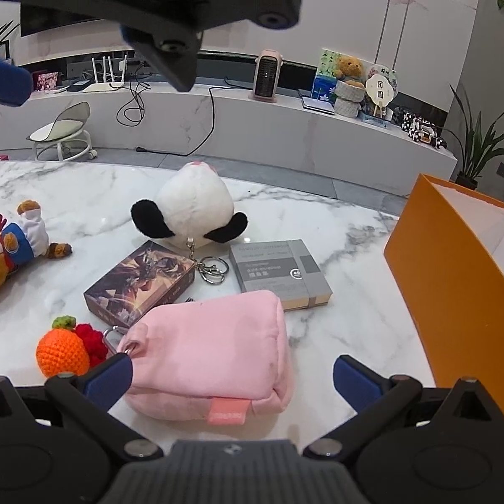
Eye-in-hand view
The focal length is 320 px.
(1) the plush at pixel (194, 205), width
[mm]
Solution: about 85 mm
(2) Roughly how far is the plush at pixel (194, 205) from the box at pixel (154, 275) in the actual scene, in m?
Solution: about 0.075 m
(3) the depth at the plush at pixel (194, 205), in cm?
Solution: about 28.5 cm
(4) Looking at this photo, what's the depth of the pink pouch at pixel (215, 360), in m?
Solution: about 0.184 m
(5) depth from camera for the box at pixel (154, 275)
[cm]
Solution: about 26.4 cm
